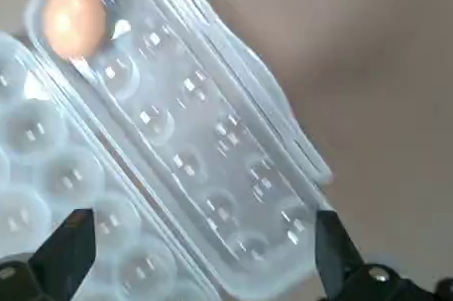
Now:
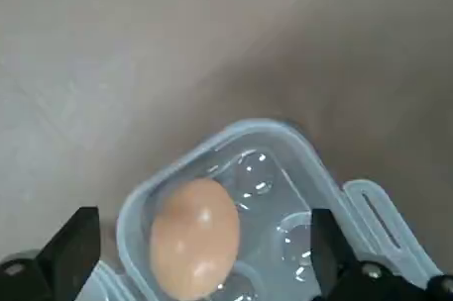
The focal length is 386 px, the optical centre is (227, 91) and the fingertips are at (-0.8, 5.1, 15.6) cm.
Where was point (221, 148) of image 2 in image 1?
out of view
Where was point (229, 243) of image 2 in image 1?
[96, 23]
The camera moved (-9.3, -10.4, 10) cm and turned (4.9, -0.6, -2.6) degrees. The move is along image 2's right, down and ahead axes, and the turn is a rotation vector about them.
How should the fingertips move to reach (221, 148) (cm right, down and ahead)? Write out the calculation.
Match in image 1: out of view, so can't triangulate
Depth by eye ~ 20.0 cm
Right of the camera = (x - centre x) * depth / focal length = (221 - 227) * 20.0 / 386 = -0.3 cm
Down from the camera = (y - centre y) * depth / focal length = (148 - 91) * 20.0 / 386 = 3.0 cm
From the fingertips = (right, down, depth) - fingertips = (-0.3, 3.0, 20.0) - (-0.8, 5.1, 15.6) = (0.5, -2.1, 4.4) cm
Is that point where the fingertips would close? no
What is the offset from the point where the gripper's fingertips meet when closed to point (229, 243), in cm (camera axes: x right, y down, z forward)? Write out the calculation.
Match in image 1: (96, 23)
Lens distortion: small
With the camera's turn undone = (96, 23) rotated by (-4.9, 0.6, 2.6) degrees = (104, 51)
Shift in y = 51 - 243 = -192 px
Pixels from centre = 51 - 91 = -40 px
Depth = (focal length * move down - pixels from centre * move ahead) / shift = (386 * (-10.4) - (-40) * 10) / (-192) = (-4014.4 - (-400)) / (-192) = -3614.4 / (-192) = 18.8 cm
Right of the camera = (x - centre x) * depth / focal length = (229 - 227) * 18.8 / 386 = 0.1 cm
Down from the camera = (y - centre y) * depth / focal length = (243 - 91) * 18.8 / 386 = 7.4 cm
From the fingertips = (right, down, depth) - fingertips = (0.1, 7.4, 18.8) - (-0.8, 5.1, 15.6) = (0.9, 2.3, 3.2) cm
Is that point where the fingertips would close? no
